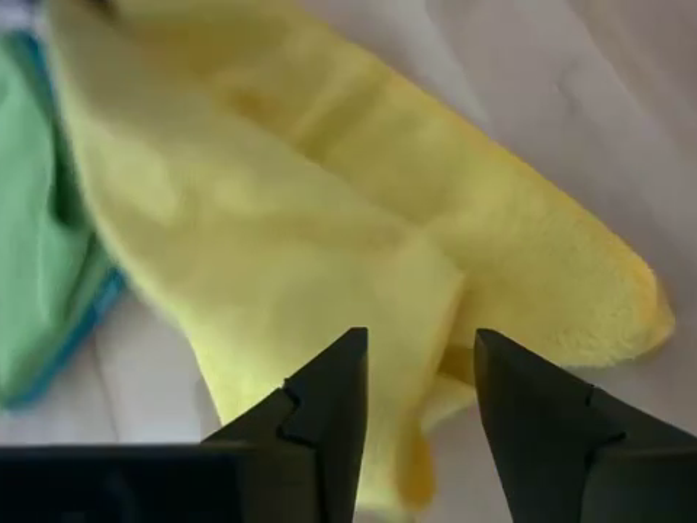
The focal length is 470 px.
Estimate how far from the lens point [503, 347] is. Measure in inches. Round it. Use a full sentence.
The depth of point [503, 347] is 4 in.
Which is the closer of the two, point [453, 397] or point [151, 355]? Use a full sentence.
For point [453, 397] versus point [151, 355], closer to the camera is point [453, 397].
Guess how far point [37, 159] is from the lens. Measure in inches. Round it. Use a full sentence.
Looking through the camera, point [37, 159] is about 10 in away.
